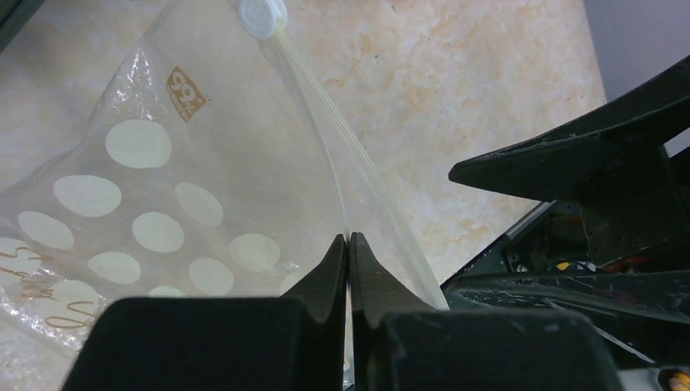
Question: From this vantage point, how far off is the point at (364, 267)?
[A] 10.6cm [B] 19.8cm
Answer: [A]

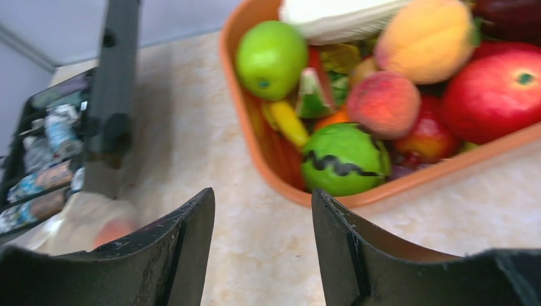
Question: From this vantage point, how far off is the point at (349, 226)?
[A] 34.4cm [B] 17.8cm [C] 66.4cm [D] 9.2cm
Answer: [D]

